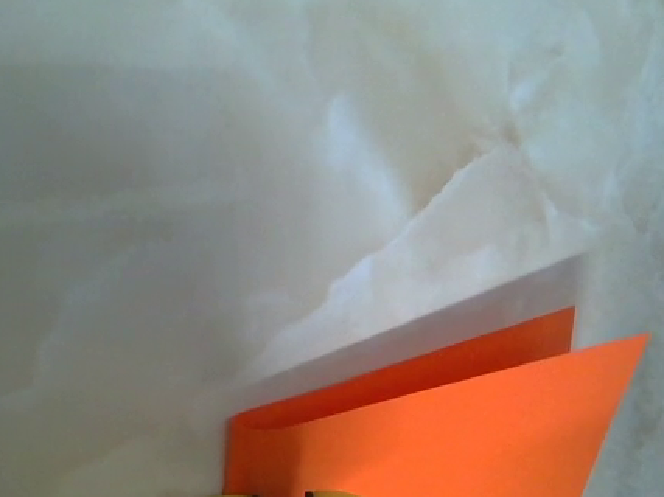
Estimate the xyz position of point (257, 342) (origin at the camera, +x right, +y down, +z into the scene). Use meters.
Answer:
(-0.011, 0.014, 0.087)

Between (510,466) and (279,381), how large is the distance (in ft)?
0.25

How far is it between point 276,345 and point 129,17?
4.7 cm

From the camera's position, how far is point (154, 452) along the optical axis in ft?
0.26

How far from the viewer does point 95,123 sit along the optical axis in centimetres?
6.7

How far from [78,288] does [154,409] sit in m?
0.02

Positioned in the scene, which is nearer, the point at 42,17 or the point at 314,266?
the point at 42,17

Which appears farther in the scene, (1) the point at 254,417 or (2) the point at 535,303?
(2) the point at 535,303

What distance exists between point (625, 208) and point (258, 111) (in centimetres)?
11.3

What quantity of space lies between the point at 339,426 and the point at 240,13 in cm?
6.4

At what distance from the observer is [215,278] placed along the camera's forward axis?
80 millimetres

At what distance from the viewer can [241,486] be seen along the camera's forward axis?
8.8 centimetres

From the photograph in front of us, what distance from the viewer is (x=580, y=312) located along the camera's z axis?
0.15 metres

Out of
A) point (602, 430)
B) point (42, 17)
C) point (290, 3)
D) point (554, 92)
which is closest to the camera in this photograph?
point (42, 17)

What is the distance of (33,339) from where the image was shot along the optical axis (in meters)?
0.07

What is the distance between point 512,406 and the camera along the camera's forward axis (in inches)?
5.35

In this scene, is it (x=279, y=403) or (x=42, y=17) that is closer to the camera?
(x=42, y=17)

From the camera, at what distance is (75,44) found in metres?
0.06

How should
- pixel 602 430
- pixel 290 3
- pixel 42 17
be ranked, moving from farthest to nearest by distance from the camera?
pixel 602 430, pixel 290 3, pixel 42 17

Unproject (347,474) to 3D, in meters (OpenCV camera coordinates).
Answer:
(0.003, 0.039, 0.103)

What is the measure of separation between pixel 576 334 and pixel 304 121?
0.10 meters

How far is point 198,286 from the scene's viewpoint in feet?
0.26

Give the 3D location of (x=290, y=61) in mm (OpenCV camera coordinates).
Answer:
(-6, -25, 84)
